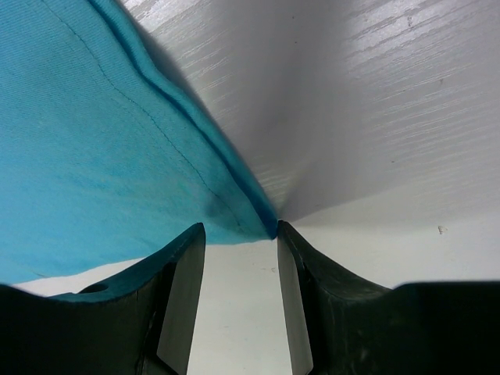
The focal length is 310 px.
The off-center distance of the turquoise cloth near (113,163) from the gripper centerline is 59mm left.
